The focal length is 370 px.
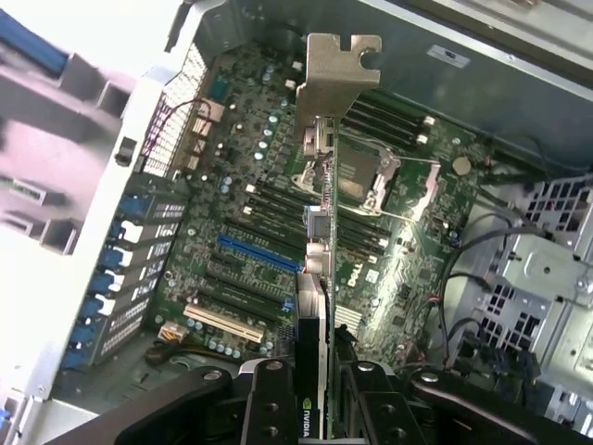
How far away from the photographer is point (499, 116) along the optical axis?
13.25 inches

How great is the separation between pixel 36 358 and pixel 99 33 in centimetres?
34.3

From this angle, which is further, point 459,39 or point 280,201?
point 280,201

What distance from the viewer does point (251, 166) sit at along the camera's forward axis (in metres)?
0.386

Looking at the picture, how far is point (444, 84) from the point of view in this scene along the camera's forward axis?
322 millimetres

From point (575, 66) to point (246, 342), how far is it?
36.6 centimetres

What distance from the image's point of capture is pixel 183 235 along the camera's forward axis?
388 mm

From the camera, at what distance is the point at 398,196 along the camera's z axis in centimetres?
39.1

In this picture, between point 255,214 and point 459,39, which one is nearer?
point 459,39

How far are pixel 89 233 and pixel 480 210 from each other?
37.8 cm

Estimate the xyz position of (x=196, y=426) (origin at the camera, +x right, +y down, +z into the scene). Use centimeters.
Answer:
(-2.5, 5.1, 9.2)

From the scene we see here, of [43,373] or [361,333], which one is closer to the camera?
[43,373]

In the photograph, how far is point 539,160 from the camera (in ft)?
1.289

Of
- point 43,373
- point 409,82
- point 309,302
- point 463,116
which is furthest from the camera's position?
point 463,116

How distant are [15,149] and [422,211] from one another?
1.413 ft

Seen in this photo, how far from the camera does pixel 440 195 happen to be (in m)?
0.392

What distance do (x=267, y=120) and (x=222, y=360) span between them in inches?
10.21

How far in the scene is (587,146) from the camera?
32.5cm

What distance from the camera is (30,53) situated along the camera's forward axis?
1.032 feet

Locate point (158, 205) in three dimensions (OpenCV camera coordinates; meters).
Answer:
(-0.111, -0.017, 0.296)

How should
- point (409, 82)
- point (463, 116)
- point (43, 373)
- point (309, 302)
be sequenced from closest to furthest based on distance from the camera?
point (309, 302) < point (43, 373) < point (409, 82) < point (463, 116)

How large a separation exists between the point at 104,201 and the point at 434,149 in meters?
0.321

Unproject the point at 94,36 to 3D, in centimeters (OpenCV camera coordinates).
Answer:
(-22.2, -21.0, 39.8)
